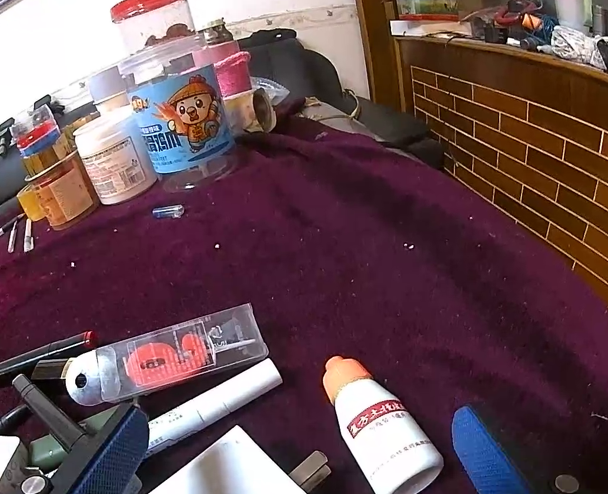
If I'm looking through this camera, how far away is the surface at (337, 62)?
Approximately 1594 mm

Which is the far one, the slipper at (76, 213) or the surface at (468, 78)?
Can't see any slipper

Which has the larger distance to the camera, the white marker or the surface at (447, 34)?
The surface at (447, 34)

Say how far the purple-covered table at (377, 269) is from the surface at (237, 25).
Approximately 1579 mm

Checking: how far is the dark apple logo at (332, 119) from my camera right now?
Not in this picture

